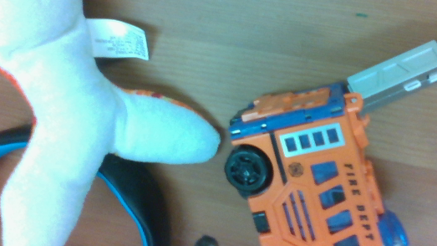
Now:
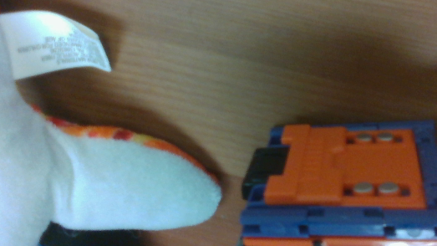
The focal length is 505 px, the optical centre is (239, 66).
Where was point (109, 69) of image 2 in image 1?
[147, 58]
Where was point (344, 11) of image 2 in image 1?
[290, 11]
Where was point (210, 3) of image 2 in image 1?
[211, 13]
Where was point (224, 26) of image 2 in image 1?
[220, 26]
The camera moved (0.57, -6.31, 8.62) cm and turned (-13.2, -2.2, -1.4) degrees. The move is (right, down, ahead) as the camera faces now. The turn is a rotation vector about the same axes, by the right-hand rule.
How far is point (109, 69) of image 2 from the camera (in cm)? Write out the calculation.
Same point in image 1: (147, 58)
Lens distortion: small
With the camera's turn undone = (147, 58) rotated by (13.2, 2.2, 1.4) degrees = (166, -63)
Disparity in y = -63 - 69 = -132 px
Pixels from centre = -63 - 66 = -129 px
Depth = (focal length × move down - pixels from centre × move ahead) / disparity = (505 × (-6.31) - (-129) × 8.62) / (-132) = (-3186.55 - (-1111.98)) / (-132) = -2074.57 / (-132) = 15.7 cm
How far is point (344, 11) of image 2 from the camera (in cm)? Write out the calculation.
Same point in image 1: (290, 11)
Lens distortion: small
With the camera's turn undone = (290, 11) rotated by (13.2, 2.2, 1.4) degrees = (316, -111)
Disparity in y = -111 - 11 = -122 px
Pixels from centre = -111 - 66 = -177 px
Depth = (focal length × move down - pixels from centre × move ahead) / disparity = (505 × (-6.31) - (-177) × 8.62) / (-122) = (-3186.55 - (-1525.74)) / (-122) = -1660.81 / (-122) = 13.6 cm
